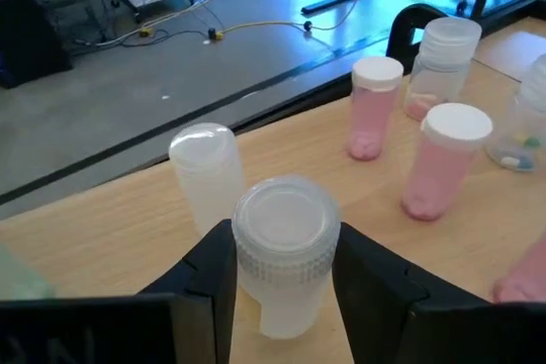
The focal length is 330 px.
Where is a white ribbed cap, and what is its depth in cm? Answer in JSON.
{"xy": [453, 33], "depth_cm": 20.0}
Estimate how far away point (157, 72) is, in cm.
218.0
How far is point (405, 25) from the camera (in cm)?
39.9
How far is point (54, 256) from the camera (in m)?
0.185
